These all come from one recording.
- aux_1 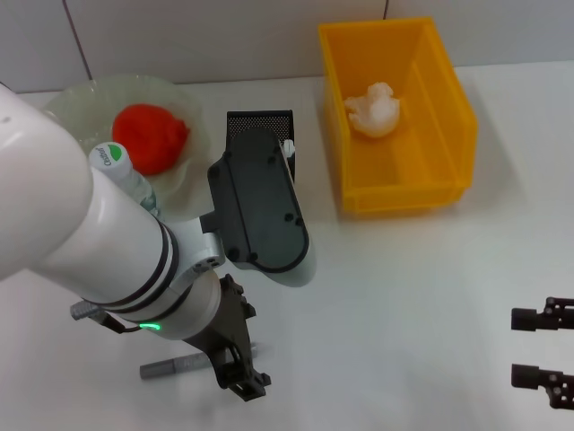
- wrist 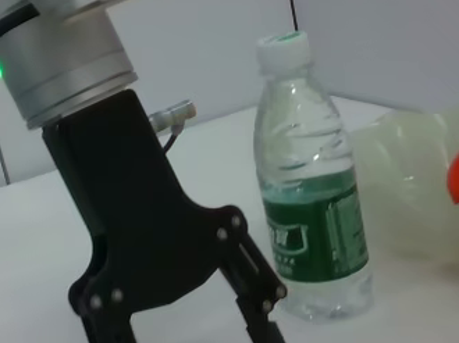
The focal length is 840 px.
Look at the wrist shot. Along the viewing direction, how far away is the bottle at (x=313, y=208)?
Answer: 51.2 cm, roughly.
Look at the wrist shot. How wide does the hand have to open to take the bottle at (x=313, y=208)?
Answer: About 5.9 cm across.
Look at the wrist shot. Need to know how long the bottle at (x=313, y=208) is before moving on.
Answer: It measures roughly 18.2 cm.
